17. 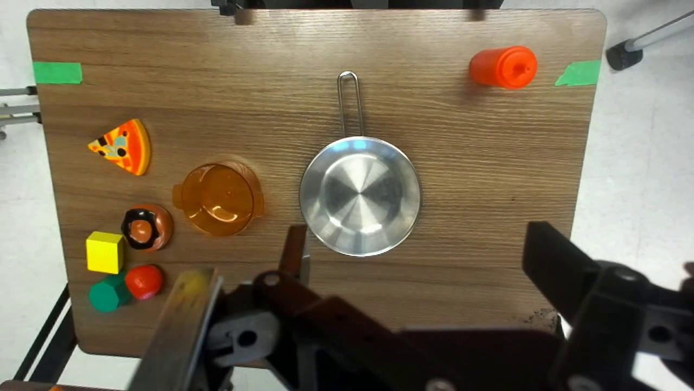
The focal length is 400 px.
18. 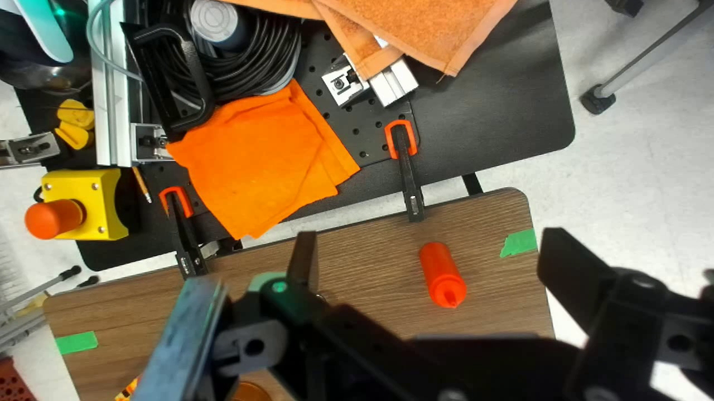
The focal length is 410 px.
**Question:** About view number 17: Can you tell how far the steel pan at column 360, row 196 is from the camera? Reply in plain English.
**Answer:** The z-distance from the camera to the steel pan at column 360, row 196 is 46.2 cm.

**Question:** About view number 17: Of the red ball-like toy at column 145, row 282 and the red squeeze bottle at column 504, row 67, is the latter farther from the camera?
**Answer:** No

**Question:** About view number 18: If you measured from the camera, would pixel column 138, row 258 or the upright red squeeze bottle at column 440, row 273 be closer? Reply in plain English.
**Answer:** Of pixel column 138, row 258 and the upright red squeeze bottle at column 440, row 273, the lower depth value goes to the upright red squeeze bottle at column 440, row 273.

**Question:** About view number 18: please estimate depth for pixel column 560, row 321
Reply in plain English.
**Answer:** From the lens, pixel column 560, row 321 is about 121.9 cm away.

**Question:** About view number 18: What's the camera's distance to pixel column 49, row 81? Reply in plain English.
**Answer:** Looking through the camera, pixel column 49, row 81 is about 43.1 cm away.

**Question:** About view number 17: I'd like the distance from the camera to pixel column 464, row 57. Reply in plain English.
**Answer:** Pixel column 464, row 57 lies at roughly 41.8 cm from the camera.

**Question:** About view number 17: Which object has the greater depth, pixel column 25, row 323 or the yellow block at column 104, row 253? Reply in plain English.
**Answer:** Of pixel column 25, row 323 and the yellow block at column 104, row 253, the camera is farther from pixel column 25, row 323.

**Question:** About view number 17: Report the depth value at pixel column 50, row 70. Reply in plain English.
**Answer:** In camera coordinates, pixel column 50, row 70 has a depth of 46.0 cm.

